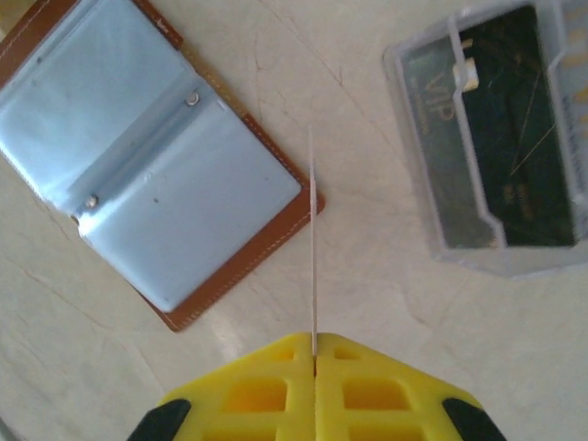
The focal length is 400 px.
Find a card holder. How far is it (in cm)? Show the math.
Location: (140, 151)
Edge pixels: (20, 19), (251, 271)
Size in pixels = sqrt((251 - 20)**2 + (271 - 19)**2) = 342 px
True size ~ 16.0 cm
Distance from the camera = focal length * true size / size in pixels = 400 * 16.0 / 342 = 18.7 cm
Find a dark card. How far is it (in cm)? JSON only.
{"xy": [512, 130], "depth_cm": 15.5}
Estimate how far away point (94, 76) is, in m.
0.183
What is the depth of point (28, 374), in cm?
22.3
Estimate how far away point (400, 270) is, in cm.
20.4
